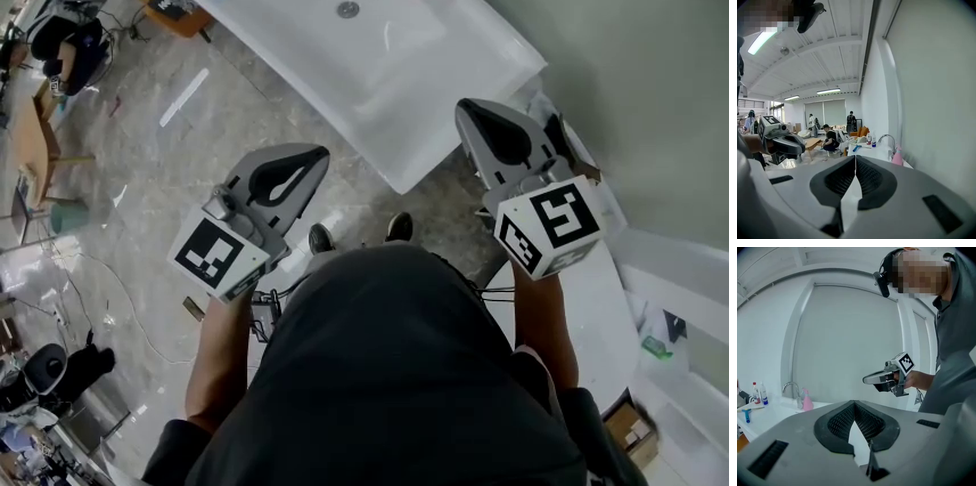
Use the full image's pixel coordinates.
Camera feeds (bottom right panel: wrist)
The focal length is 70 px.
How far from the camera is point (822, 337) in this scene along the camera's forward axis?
749mm

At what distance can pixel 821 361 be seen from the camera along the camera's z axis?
0.751 metres

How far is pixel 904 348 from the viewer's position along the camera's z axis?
0.972 m

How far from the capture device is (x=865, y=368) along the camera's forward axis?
2.814 ft

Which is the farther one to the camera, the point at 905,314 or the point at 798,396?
the point at 905,314

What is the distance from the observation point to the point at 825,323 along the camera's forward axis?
754 mm

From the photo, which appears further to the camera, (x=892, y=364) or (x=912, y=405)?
(x=912, y=405)

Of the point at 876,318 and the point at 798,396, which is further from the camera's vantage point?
the point at 876,318

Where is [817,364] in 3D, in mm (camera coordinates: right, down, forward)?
(-447, -25, 742)

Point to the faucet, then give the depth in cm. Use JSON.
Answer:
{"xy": [799, 400], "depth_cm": 42.4}

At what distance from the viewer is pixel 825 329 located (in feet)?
2.475

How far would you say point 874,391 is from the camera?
0.888 metres

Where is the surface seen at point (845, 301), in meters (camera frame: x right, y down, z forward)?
(-0.139, -0.938, 0.801)

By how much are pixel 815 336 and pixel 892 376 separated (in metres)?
0.887

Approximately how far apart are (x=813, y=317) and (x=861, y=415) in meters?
1.106

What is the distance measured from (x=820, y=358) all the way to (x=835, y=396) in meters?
0.477

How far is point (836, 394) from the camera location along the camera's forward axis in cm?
78.8

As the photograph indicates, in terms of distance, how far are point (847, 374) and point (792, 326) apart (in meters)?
0.888
